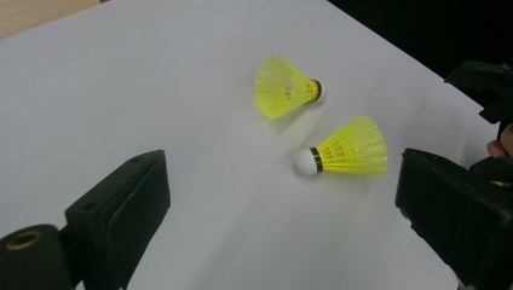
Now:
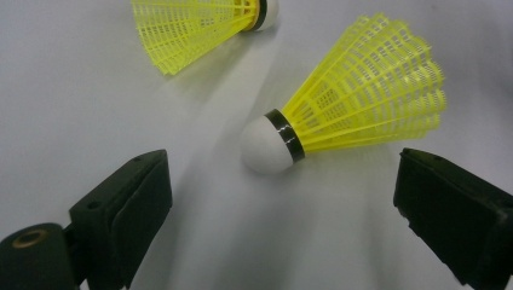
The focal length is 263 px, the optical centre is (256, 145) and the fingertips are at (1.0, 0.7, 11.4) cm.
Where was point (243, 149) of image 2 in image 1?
[296, 161]
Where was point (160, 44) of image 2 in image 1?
[263, 100]
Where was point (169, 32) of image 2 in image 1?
[269, 94]
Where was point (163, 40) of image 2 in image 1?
[265, 98]
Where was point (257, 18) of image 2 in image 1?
[315, 97]
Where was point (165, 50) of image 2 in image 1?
[265, 103]
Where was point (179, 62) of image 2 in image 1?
[272, 112]
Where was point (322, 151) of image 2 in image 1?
[331, 171]
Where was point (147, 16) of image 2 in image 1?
[260, 85]
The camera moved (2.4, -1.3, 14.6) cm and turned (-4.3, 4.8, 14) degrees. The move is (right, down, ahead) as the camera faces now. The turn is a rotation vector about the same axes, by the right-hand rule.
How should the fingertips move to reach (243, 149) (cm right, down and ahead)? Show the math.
In image 1: (296, 161)
Lens distortion: small
With the camera's turn undone = (296, 161) rotated by (4.3, -4.8, -14) degrees = (274, 134)
Parallax in x = 274 - 243 = 31 px
Pixels from centre = 274 - 256 = 18 px
Depth = (focal length * move right - pixels from centre * move ahead) / parallax = (263 * 2.4 - 18 * 14.6) / 31 = (631.2 - 262.8) / 31 = 368.4 / 31 = 11.9 cm
Right of the camera = (x - centre x) * depth / focal length = (243 - 256) * 11.9 / 263 = -0.6 cm
Down from the camera = (y - centre y) * depth / focal length = (149 - 145) * 11.9 / 263 = 0.2 cm
From the fingertips = (right, down, depth) - fingertips = (-0.6, 0.2, 11.9) - (1.0, 0.7, 11.4) = (-1.6, -0.5, 0.5) cm
Between the fingers? maybe
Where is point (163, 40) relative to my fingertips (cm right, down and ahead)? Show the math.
In image 1: (265, 98)
Lens distortion: small
With the camera's turn undone = (265, 98) rotated by (4.3, -4.8, -14) degrees = (229, 79)
Parallax in x = 229 - 163 = 66 px
Pixels from centre = 229 - 256 = -27 px
Depth = (focal length * move right - pixels from centre * move ahead) / parallax = (263 * 2.4 - (-27) * 14.6) / 66 = (631.2 - (-394.2)) / 66 = 1025.4 / 66 = 15.5 cm
Right of the camera = (x - centre x) * depth / focal length = (163 - 256) * 15.5 / 263 = -5.5 cm
Down from the camera = (y - centre y) * depth / focal length = (40 - 145) * 15.5 / 263 = -6.2 cm
From the fingertips = (right, down, depth) - fingertips = (-5.5, -6.2, 15.5) - (1.0, 0.7, 11.4) = (-6.5, -6.9, 4.1) cm
Between the fingers? no
